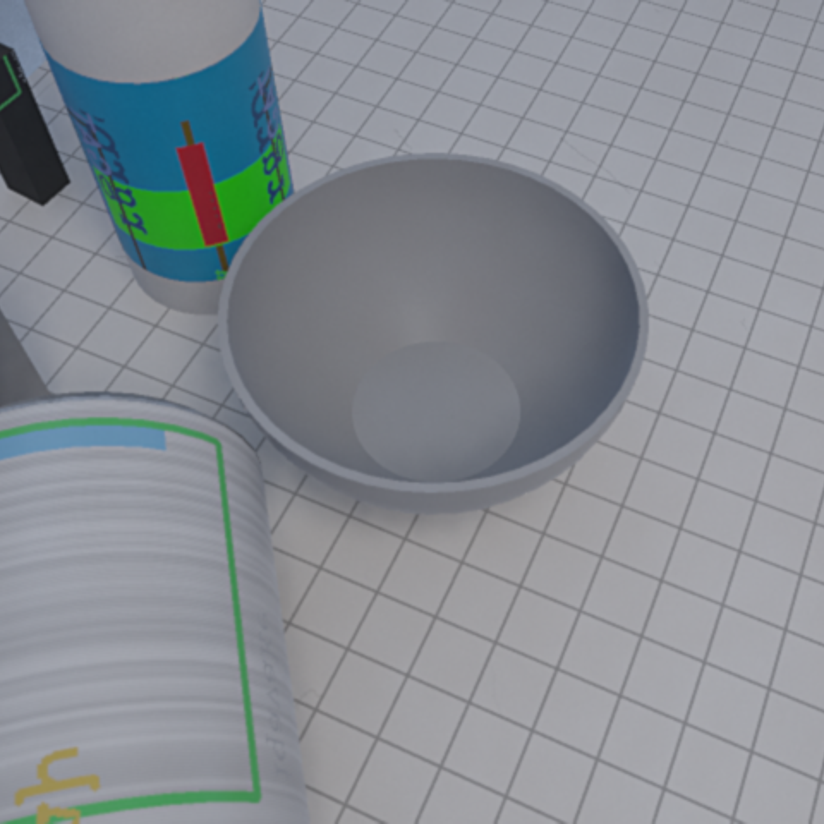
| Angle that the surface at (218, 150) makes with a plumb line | 0° |
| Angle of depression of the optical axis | 57° |
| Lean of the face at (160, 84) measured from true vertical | 1° |
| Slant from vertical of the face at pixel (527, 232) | 22° |
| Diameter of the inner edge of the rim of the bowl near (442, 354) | 10cm |
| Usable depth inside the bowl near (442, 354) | 5cm |
